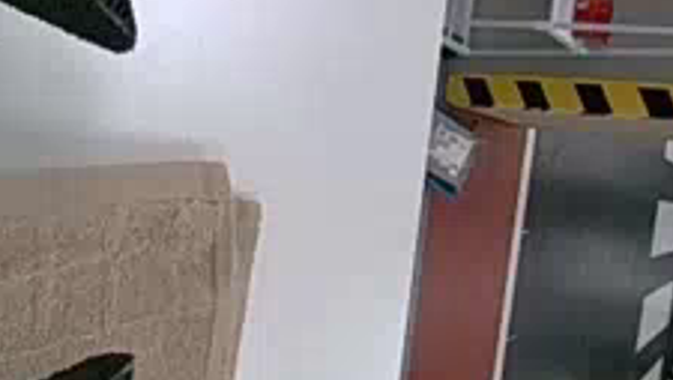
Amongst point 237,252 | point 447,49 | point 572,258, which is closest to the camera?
point 237,252

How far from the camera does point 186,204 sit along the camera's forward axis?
28.4 cm

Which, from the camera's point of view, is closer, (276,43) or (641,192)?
(276,43)

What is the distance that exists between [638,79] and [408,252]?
1602mm

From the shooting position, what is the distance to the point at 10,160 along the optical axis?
0.779ft

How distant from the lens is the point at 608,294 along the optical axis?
15.461 ft

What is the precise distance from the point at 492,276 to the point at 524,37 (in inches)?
47.68

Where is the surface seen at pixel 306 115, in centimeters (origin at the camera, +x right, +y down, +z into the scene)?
(-1.6, -4.1, 36.2)

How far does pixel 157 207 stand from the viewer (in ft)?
0.896

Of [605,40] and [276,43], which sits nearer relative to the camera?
[276,43]

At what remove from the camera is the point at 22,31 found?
23.5 cm

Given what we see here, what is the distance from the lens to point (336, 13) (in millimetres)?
370

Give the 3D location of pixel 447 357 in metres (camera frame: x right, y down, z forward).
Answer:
(0.455, 0.685, 2.608)

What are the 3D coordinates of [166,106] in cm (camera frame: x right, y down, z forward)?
(-7.3, -3.6, 28.7)

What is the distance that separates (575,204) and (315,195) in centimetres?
372.5

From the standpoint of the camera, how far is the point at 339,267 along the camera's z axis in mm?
403

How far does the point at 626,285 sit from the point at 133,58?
5.565m

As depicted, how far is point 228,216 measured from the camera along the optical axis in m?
0.302

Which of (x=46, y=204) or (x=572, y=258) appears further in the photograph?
(x=572, y=258)

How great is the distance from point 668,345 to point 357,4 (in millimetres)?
8375

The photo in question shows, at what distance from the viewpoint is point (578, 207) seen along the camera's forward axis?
12.635 ft

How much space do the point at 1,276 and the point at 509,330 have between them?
3161 millimetres

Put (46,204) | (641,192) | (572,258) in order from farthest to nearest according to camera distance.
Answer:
(641,192) > (572,258) > (46,204)
